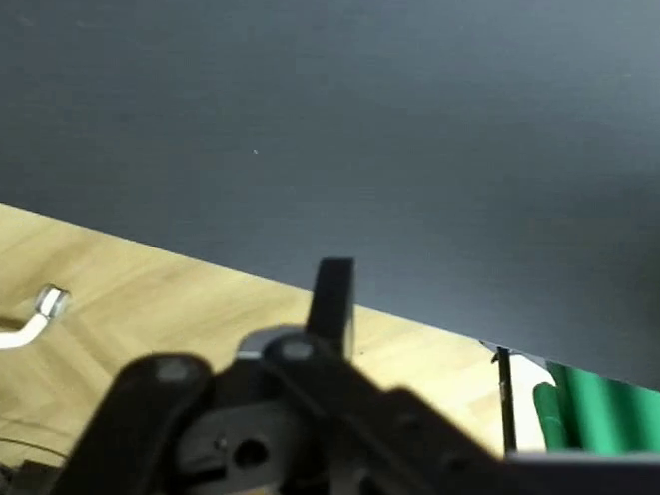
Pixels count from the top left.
Order pixel <227, 72> and pixel <261, 473> by distance to the camera: which is closest? -> pixel <261, 473>
How far off is pixel <101, 243> from whoever took this picture? (Unit: millimeters) Just the number. -> 1686
I'm trying to tell which is farther from the camera, pixel <196, 273> or pixel <604, 297>. -> pixel <196, 273>
For the log: distance between pixel <317, 302> and pixel <101, 243>? (Unit: millimeters) Just the number. -> 1626
